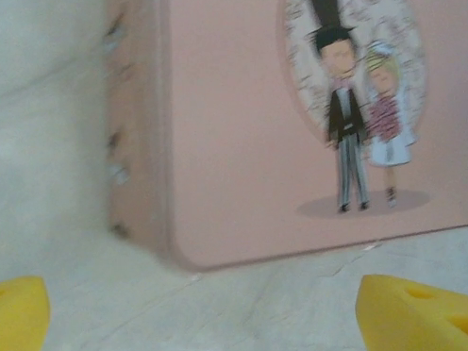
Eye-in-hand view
From the hand camera's perspective, the tin at (262, 116) is offset from the gripper centerline by 1.7 cm up.
The side of the gripper that the tin at (262, 116) is on is the right.
